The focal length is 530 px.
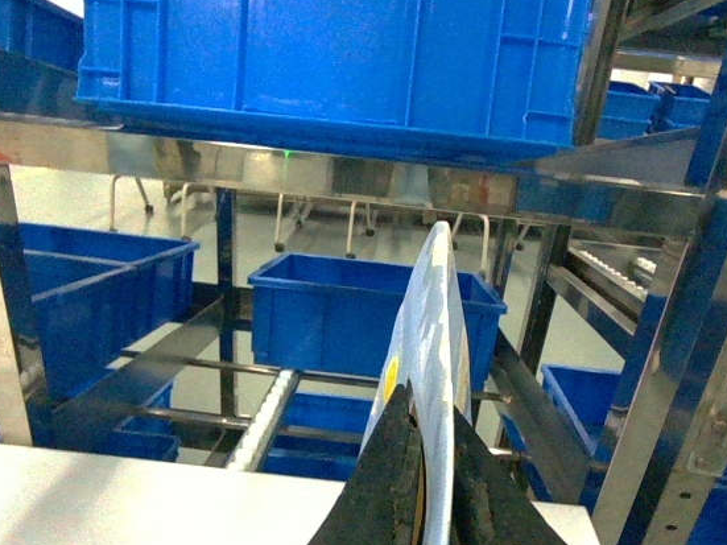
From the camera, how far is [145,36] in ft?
1.382

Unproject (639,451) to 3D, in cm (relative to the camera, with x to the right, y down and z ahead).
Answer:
(27.7, 18.1, 52.3)

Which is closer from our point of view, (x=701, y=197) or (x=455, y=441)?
(x=455, y=441)

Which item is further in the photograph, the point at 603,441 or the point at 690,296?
the point at 603,441

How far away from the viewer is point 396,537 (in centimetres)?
6.6

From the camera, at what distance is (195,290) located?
1297 mm

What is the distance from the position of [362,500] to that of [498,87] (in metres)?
0.400

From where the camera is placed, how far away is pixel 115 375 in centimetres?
78.1

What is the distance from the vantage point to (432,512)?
0.261 ft

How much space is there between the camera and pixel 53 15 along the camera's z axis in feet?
2.562

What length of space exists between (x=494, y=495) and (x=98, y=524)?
0.544 meters

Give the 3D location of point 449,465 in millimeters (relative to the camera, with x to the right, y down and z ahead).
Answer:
(12, 28, 76)

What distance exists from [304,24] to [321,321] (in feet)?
2.080

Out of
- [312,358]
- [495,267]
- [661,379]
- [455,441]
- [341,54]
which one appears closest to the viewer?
[455,441]

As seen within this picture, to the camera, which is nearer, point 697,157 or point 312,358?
point 697,157

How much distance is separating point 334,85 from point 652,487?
0.547 m

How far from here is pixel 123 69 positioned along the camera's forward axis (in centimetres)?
42.2

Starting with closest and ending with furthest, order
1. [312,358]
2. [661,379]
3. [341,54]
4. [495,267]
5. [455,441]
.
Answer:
1. [455,441]
2. [341,54]
3. [661,379]
4. [312,358]
5. [495,267]

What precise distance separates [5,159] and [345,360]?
25.94 inches

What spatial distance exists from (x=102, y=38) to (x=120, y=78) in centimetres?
3.8

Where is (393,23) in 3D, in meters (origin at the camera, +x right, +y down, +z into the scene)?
(0.024, -0.193, 0.409)

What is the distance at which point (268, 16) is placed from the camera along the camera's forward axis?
0.415 m

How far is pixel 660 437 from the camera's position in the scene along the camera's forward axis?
552 mm
